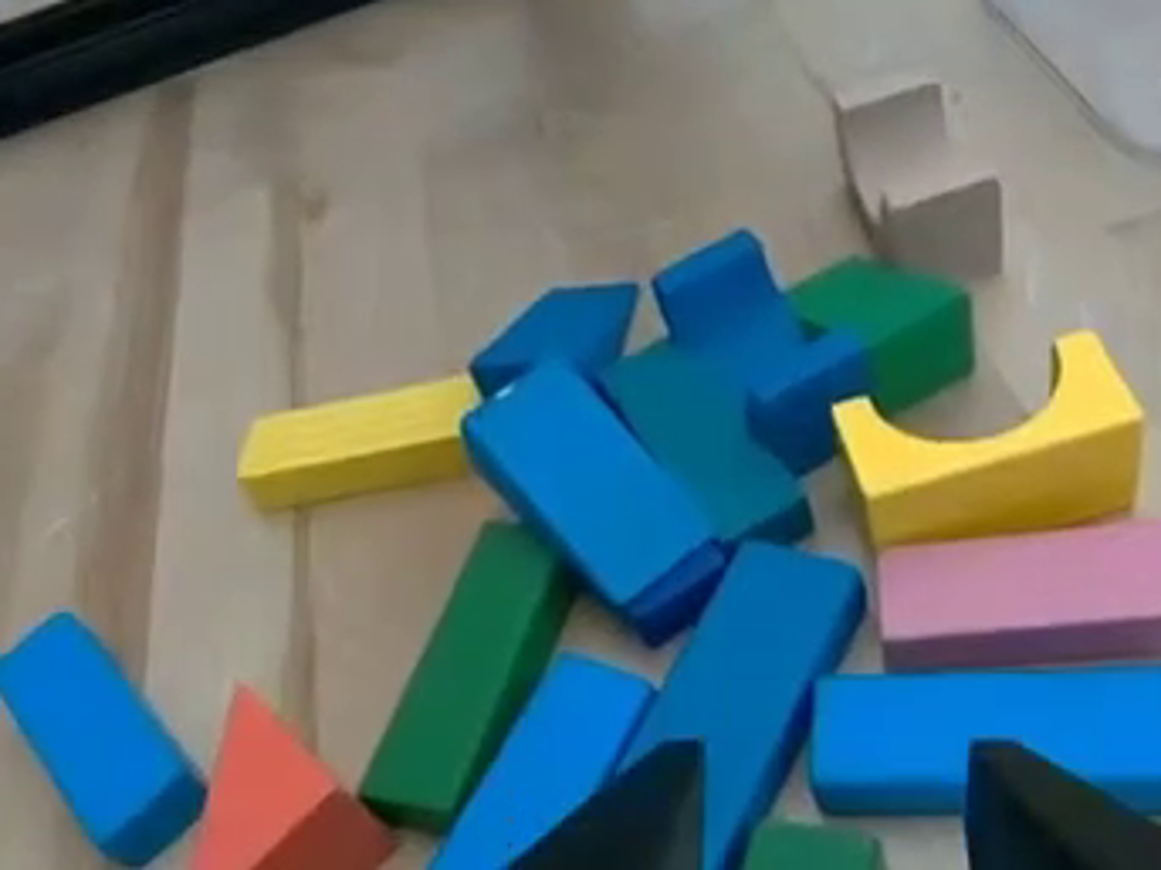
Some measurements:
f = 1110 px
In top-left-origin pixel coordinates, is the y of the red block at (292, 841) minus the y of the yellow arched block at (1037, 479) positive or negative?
Positive.
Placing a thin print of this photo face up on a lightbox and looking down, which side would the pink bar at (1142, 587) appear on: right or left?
Right.
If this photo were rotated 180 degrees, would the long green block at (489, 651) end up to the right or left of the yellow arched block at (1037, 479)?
Right.
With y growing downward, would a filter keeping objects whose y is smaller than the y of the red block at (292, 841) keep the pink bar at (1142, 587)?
Yes.
